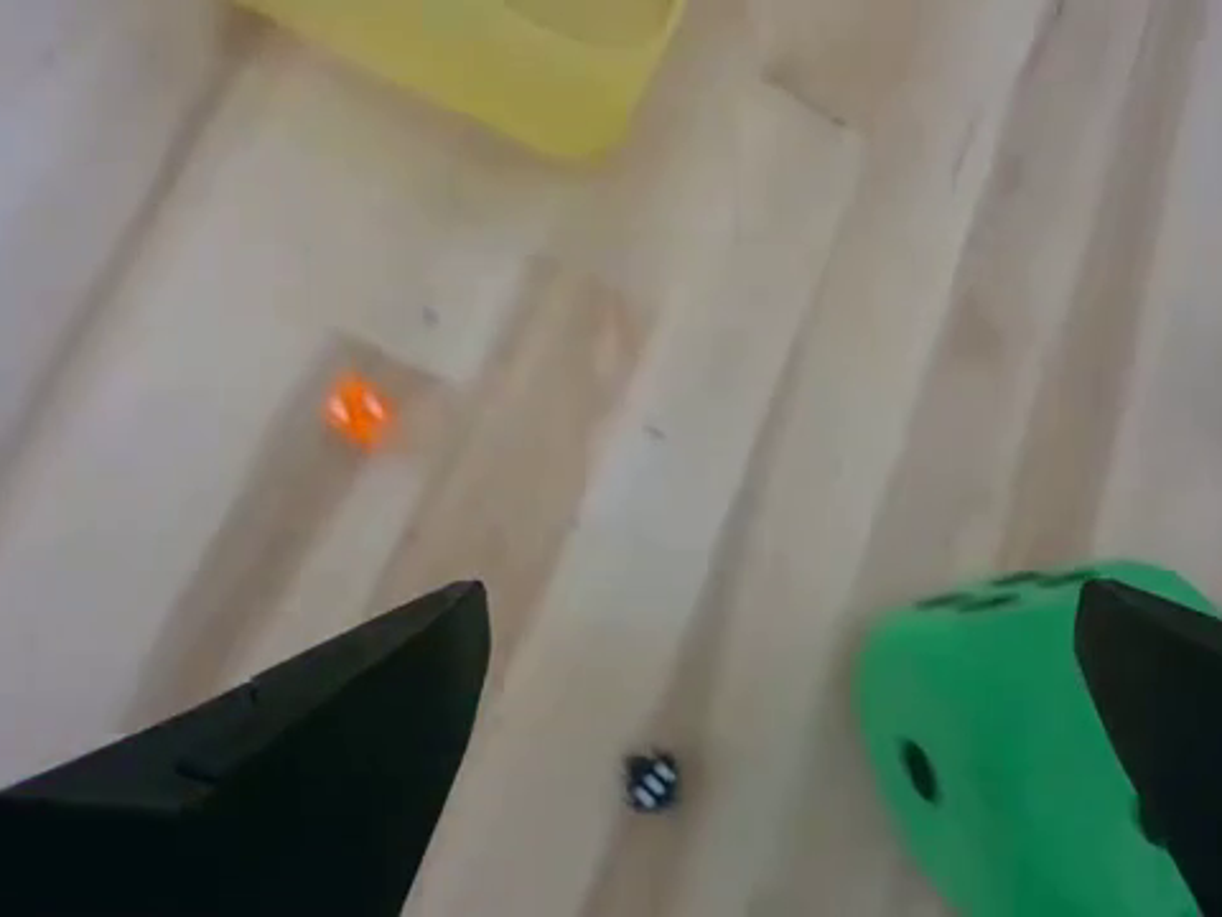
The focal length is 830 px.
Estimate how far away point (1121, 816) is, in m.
0.188
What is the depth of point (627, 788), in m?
0.230
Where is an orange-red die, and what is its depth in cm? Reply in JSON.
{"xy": [355, 406], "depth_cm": 22.9}
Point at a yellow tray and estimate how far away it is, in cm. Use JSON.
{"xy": [540, 64], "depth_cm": 26.6}
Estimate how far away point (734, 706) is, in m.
0.251
